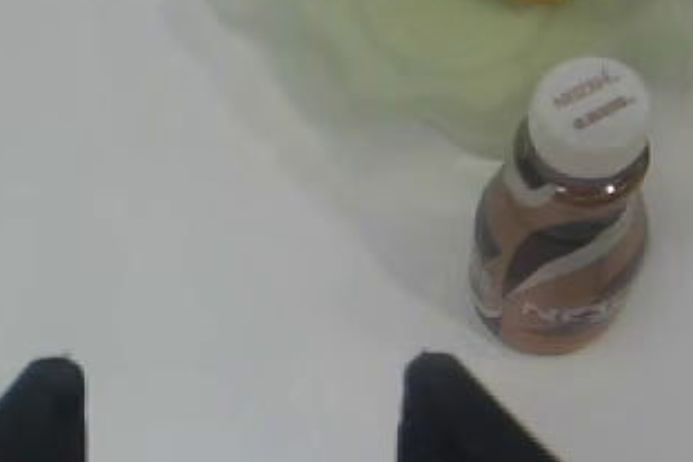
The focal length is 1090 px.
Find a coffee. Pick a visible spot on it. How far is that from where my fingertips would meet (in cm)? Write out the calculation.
Where the fingertips would meet: at (240, 434), depth ~ 12.0 cm
Coffee: at (560, 216), depth ~ 32.7 cm
Forward = object depth - fingertip depth = 32.7 - 12.0 = 20.7 cm
Right of the fingertips ~ 10.0 cm
Down from the fingertips ~ -1.1 cm
Total distance = sqrt(forward**2 + right**2 + down**2) = sqrt(20.7**2 + 10.0**2 + (-1.1)**2) = 23.0 cm
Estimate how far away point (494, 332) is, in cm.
43.0
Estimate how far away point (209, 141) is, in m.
0.500
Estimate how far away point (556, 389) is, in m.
0.425
